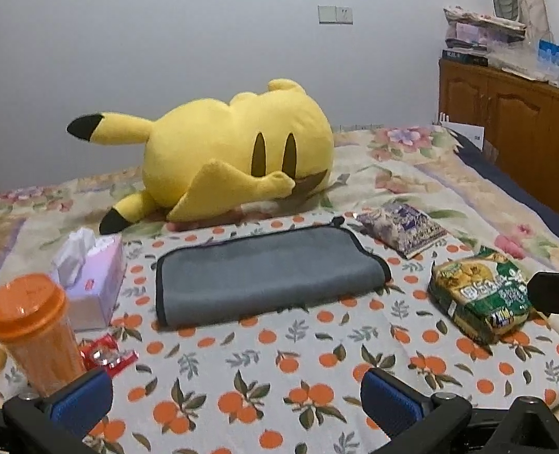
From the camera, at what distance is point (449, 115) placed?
6.182 ft

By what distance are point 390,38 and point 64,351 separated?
1960mm

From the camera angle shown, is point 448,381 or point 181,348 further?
point 181,348

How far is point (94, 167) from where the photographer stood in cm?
168.4

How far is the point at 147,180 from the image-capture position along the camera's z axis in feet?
2.362

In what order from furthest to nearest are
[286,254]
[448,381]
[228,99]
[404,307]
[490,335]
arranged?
[228,99], [286,254], [404,307], [490,335], [448,381]

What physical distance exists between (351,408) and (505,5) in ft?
7.455

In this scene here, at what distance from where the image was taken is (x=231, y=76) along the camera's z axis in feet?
5.491

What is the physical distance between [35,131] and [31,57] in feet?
1.192

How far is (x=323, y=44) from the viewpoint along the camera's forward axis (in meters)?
1.699

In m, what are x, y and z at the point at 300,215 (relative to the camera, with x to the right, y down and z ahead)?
(0.038, -0.021, 0.700)

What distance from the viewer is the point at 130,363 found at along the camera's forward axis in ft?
1.279

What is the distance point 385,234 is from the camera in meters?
0.606

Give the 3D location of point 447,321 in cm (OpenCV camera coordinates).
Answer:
(21.2, 11.1, 44.2)

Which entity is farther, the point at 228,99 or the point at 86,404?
the point at 228,99

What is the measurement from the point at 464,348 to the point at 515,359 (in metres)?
0.069

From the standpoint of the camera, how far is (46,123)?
1522 mm

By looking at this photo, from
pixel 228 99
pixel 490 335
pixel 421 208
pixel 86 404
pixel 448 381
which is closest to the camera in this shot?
pixel 86 404

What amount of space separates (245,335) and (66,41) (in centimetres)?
163.1

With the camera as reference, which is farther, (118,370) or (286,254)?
(286,254)

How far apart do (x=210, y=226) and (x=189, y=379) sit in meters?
0.369

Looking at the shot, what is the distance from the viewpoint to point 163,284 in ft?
1.656

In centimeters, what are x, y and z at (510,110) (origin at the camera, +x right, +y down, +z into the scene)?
(101.8, -54.2, 142.4)
